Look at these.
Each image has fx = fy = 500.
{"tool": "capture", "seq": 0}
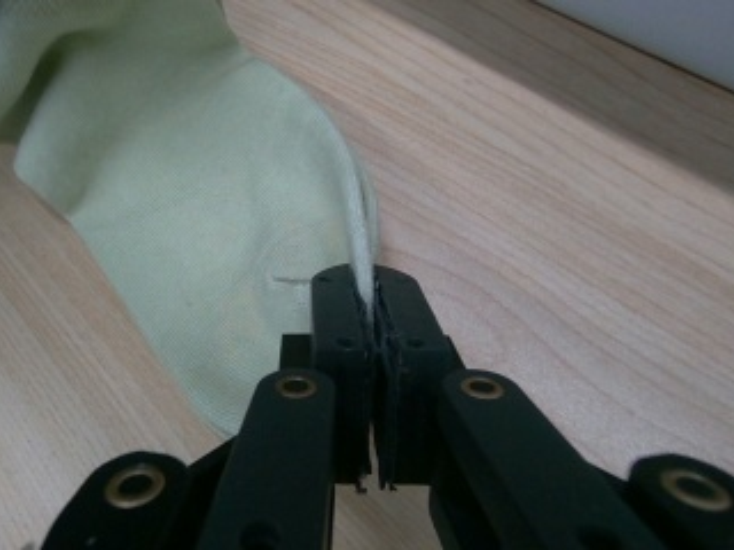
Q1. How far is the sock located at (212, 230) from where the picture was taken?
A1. Somewhere near 12.6cm.

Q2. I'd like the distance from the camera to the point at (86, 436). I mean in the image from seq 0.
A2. That's 12.5cm.

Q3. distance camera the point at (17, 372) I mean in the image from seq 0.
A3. The depth is 13.3cm.

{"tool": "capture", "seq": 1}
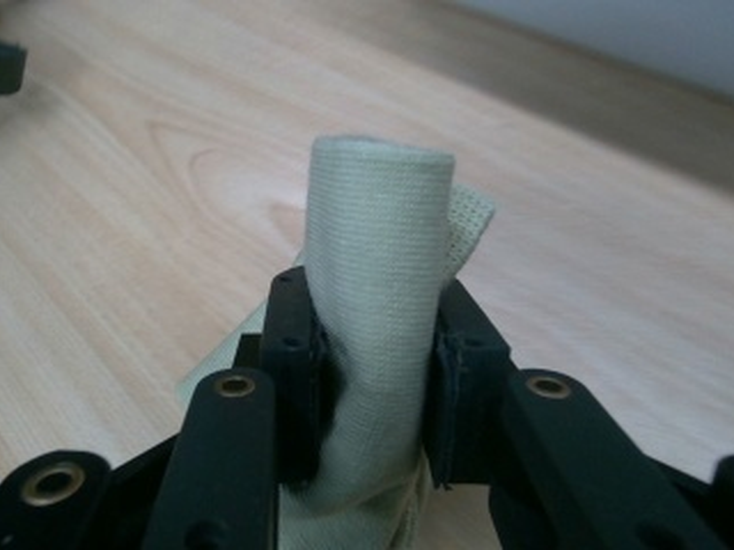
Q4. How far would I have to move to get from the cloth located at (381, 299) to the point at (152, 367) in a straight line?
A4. It's about 11.0cm.

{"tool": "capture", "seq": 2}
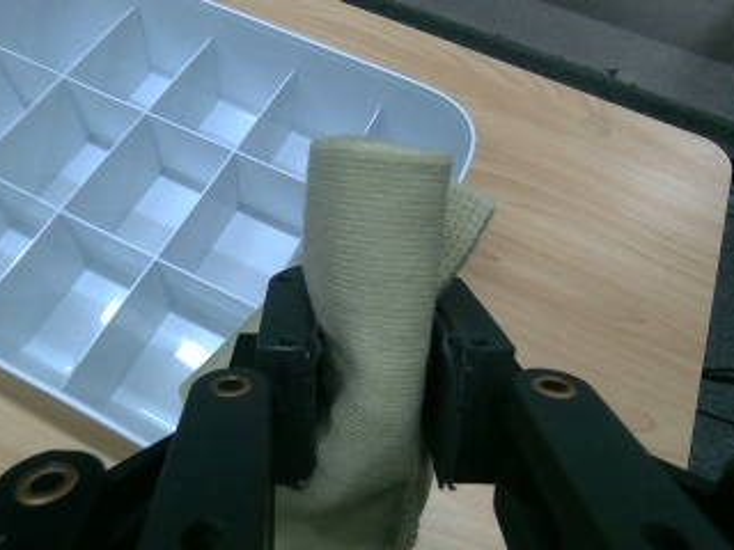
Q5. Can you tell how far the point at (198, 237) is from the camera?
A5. The camera is 28.4cm from the point at (198, 237).

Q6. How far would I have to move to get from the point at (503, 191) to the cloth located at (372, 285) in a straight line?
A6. About 31.0cm, straight-line.

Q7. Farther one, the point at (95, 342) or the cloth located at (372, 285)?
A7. The point at (95, 342), it's more distant.

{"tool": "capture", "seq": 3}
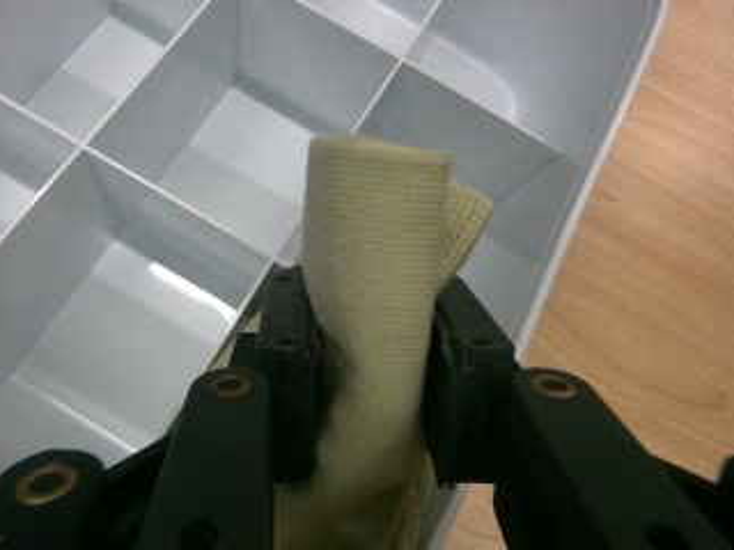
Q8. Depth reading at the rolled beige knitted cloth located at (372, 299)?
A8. About 7.8cm from the camera.

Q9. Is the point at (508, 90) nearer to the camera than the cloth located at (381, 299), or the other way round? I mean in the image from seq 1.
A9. The cloth located at (381, 299), it seems.

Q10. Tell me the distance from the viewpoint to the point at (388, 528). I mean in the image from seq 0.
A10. 11.1cm.

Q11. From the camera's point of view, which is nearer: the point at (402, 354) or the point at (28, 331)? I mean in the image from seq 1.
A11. That's the point at (402, 354).

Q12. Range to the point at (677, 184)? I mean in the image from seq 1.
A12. Approximately 13.9cm.

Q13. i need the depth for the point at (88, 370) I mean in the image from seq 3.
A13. Roughly 16.3cm from the viewpoint.

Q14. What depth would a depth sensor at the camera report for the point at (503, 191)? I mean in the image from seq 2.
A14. That's 36.5cm.

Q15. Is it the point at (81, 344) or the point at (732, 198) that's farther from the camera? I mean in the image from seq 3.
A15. The point at (732, 198) lies farther out.

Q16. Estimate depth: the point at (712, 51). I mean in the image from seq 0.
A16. 12.8cm or so.

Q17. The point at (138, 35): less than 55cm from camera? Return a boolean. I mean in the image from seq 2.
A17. true

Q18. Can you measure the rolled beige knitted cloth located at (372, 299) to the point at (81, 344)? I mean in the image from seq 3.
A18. Around 13.4cm.

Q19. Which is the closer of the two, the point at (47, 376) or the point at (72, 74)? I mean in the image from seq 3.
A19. The point at (47, 376), I think.

